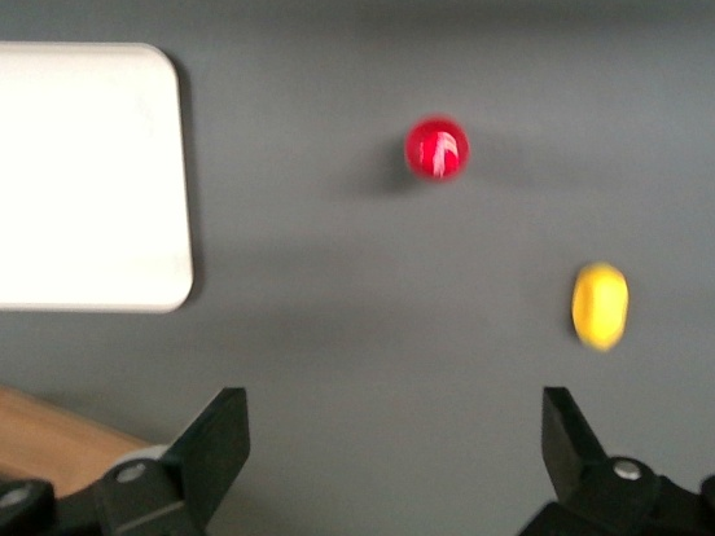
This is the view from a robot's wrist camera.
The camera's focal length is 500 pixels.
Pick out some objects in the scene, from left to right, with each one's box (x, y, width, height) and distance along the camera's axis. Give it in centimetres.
1. white rectangular tray: [0, 43, 193, 269], 50.3 cm
2. red ball: [404, 117, 65, 64], 33.2 cm
3. yellow oval object: [573, 263, 55, 88], 48.4 cm

